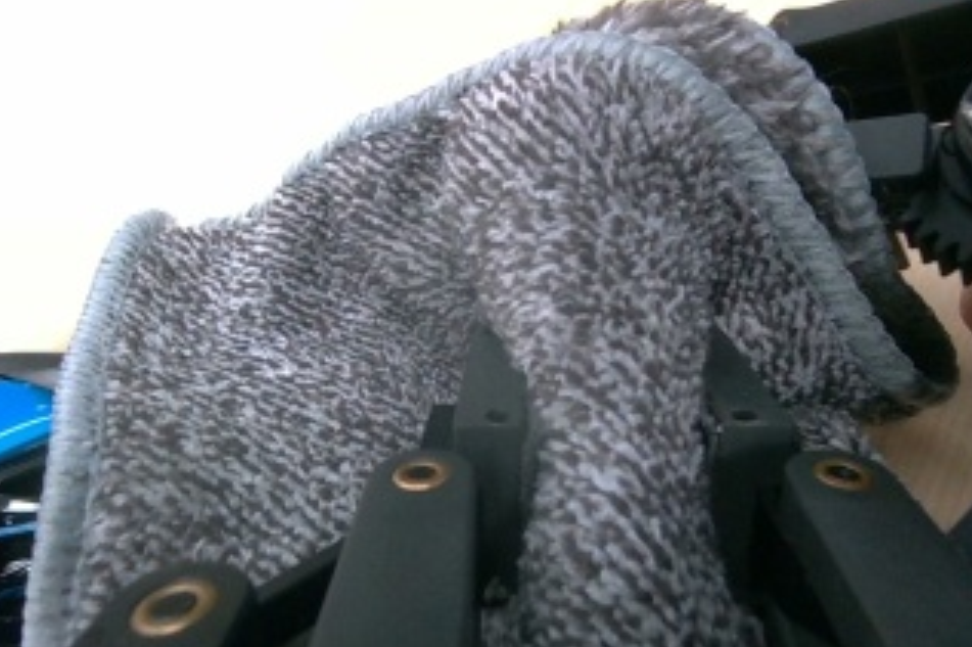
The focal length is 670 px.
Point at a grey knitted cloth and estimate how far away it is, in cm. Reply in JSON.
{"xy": [599, 200], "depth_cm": 8.2}
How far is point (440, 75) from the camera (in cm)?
19.0
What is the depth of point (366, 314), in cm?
10.3
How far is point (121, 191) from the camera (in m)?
0.16
